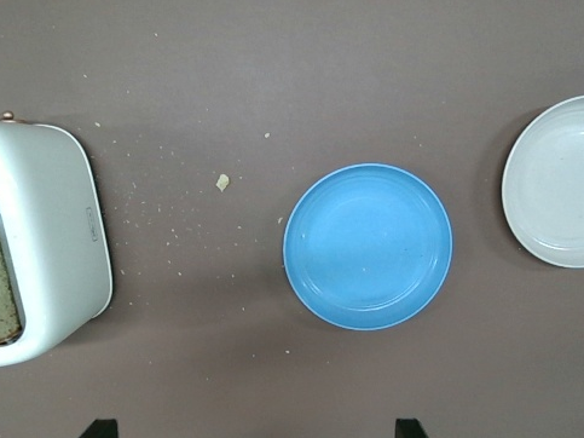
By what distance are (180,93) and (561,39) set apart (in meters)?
0.436

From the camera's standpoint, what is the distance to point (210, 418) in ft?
1.950

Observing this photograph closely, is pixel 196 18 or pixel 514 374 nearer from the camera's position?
pixel 196 18

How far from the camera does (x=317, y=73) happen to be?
54.4 cm

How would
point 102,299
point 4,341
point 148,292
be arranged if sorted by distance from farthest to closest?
point 148,292 → point 102,299 → point 4,341

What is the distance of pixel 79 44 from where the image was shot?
53.4 centimetres

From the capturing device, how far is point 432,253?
56.2 cm

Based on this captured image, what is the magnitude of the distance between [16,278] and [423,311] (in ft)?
1.474

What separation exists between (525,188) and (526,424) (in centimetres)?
31.4

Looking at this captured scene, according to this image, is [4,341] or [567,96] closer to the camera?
[4,341]

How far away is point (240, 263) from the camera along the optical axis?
1.869 ft

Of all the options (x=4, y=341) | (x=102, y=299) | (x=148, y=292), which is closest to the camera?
(x=4, y=341)

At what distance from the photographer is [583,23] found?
1.778ft

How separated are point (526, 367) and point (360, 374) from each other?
21.5cm

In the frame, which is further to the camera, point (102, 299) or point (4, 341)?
point (102, 299)

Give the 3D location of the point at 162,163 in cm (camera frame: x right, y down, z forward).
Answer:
(-15.2, -6.4, 55.3)

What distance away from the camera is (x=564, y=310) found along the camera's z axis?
1.916 feet

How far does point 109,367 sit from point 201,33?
420mm

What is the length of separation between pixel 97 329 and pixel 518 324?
1.744ft

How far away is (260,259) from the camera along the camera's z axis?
1.870ft

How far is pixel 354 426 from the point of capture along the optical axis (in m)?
0.599

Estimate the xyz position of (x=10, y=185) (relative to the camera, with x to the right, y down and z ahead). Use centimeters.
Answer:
(-24.0, -2.8, 39.8)

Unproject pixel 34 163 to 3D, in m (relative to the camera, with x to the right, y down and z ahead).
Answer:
(-0.234, -0.050, 0.425)
